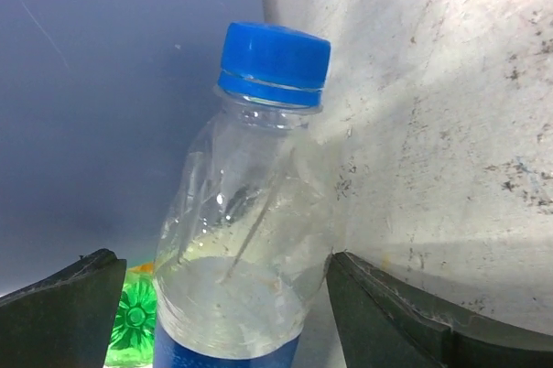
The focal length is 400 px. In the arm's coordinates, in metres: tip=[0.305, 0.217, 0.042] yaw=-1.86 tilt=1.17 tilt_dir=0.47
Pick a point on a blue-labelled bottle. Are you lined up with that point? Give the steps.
Blue-labelled bottle: at (243, 253)
Where the gripper would land, going straight down: (308, 244)
Offset right in the image ≈ 0.030 m (as if seen from straight overhead; perspective puts the point's pixel left of the landing spot)
Offset up in the image ≈ 0.010 m (as if seen from straight overhead; perspective puts the point's pixel below the landing spot)
Image right, in the arm's axes = (cos(yaw), sin(yaw)) = (cos(-1.86), sin(-1.86)) = (-0.285, -0.958)
Image up, in the arm's axes = (-sin(yaw), cos(yaw)) = (0.958, -0.285)
Move = offset right × image right + offset up × image up = 0.030 × (-0.285, -0.958) + 0.010 × (0.958, -0.285) = (0.001, -0.032) m
New position = tip + move = (0.305, 0.217) + (0.001, -0.032) = (0.306, 0.185) m
Length of the move = √(0.001² + (-0.032)²) = 0.032 m
Lined up (within 0.02 m)? 0.032 ≥ 0.02, so no
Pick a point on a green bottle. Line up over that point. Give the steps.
Green bottle: at (130, 349)
Where the gripper would land, going straight down: (308, 244)
Offset right in the image ≈ -0.097 m
Offset up in the image ≈ -0.077 m
Image right, in the arm's axes = (cos(yaw), sin(yaw)) = (cos(-1.86), sin(-1.86)) = (-0.285, -0.958)
Image up, in the arm's axes = (-sin(yaw), cos(yaw)) = (0.958, -0.285)
Move = offset right × image right + offset up × image up = -0.097 × (-0.285, -0.958) + (-0.077) × (0.958, -0.285) = (-0.046, 0.115) m
New position = tip + move = (0.305, 0.217) + (-0.046, 0.115) = (0.259, 0.332) m
Length of the move = √((-0.046)² + 0.115²) = 0.124 m
Lined up to begin with (within 0.02 m)? 0.124 ≥ 0.02, so no
